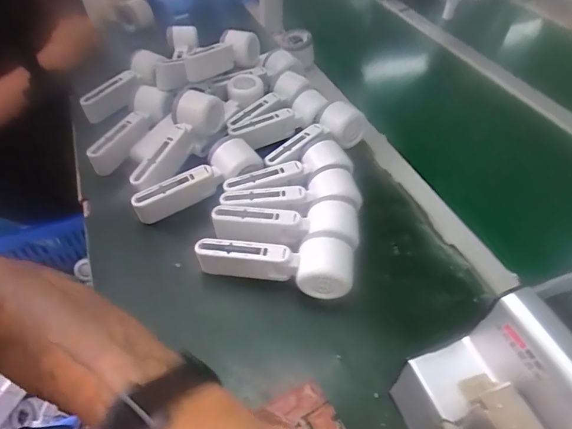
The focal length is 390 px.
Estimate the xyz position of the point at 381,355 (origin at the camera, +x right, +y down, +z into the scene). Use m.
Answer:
(0.093, 0.138, 0.385)

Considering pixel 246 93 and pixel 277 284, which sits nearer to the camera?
pixel 277 284

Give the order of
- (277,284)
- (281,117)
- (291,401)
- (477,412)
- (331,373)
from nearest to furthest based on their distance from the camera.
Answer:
(477,412) → (291,401) → (331,373) → (277,284) → (281,117)

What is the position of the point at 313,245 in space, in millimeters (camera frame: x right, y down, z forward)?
(28, 32, 408)

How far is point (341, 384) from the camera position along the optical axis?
0.373m

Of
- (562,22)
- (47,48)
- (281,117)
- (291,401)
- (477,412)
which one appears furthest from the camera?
(562,22)

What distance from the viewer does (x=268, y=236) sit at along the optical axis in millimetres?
445

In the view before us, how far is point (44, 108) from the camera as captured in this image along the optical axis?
2.044ft

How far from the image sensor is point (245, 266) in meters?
0.421

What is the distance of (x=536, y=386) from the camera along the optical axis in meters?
0.260

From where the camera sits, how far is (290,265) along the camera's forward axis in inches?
16.31

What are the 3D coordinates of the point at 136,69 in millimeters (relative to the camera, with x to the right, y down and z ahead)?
(-226, -219, 595)

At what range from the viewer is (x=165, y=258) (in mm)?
457

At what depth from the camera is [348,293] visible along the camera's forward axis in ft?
1.381

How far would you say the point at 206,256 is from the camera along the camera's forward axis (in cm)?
41.7

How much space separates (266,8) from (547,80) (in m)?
0.916

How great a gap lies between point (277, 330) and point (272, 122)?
0.284 metres

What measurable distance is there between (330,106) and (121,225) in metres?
0.315

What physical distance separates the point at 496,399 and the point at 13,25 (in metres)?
0.698

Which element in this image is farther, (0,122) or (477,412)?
(0,122)

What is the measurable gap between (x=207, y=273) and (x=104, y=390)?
0.215 m

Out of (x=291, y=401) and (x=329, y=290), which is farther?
(x=329, y=290)

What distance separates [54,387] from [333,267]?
0.248 metres
